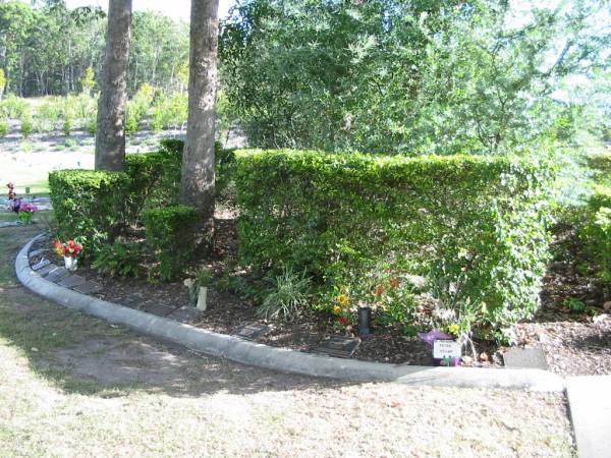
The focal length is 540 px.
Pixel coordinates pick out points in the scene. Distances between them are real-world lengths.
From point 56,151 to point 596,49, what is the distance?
26390 mm

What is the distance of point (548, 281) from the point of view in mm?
5832

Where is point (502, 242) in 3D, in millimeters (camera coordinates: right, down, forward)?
(1552, 108, 4238)

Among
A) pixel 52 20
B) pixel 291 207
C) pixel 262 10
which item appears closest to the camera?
pixel 291 207

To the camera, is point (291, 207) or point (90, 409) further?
point (291, 207)

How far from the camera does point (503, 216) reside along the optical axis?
4.33 metres

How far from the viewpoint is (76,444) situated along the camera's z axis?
327 cm

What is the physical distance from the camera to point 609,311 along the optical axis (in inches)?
194

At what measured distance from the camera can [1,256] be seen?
27.7 feet

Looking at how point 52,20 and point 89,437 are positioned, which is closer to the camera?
point 89,437

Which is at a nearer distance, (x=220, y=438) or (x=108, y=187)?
(x=220, y=438)

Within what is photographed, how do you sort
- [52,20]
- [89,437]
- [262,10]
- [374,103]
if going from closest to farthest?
[89,437] → [374,103] → [262,10] → [52,20]

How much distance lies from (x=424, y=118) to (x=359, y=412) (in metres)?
3.85

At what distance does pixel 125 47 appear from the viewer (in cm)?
788

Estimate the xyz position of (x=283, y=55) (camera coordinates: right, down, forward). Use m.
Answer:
(-0.31, -2.43, 7.52)

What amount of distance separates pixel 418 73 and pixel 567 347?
13.4ft

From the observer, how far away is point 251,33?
30.1 feet

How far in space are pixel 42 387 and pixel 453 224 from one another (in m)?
3.56

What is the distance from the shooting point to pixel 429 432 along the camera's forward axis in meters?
3.40

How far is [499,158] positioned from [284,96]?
513 centimetres

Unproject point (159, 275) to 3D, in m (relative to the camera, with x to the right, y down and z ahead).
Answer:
(-1.80, 0.57, 6.63)

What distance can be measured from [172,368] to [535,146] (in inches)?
171

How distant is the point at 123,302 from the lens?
615 cm
